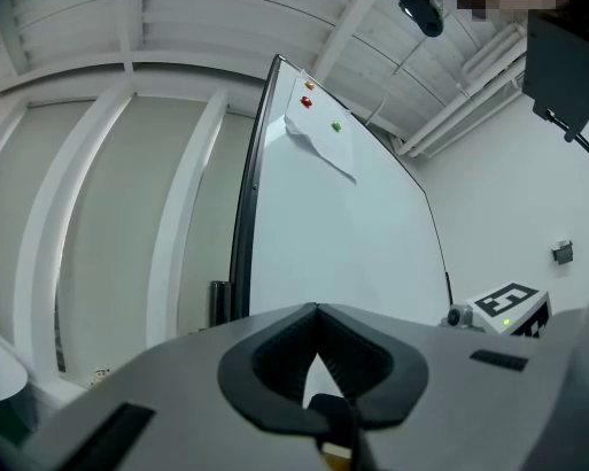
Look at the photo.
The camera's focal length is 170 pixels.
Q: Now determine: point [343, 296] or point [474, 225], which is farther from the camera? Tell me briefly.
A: Point [474, 225], it's more distant.
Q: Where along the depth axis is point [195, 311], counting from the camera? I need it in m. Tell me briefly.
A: 0.856 m or so.
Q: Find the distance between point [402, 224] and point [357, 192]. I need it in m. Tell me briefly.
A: About 0.271 m apart.
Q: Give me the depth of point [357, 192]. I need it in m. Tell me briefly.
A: 0.373 m.
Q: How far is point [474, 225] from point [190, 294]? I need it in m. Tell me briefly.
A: Somewhere around 2.377 m.
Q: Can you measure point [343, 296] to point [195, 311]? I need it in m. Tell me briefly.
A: Close to 0.910 m.
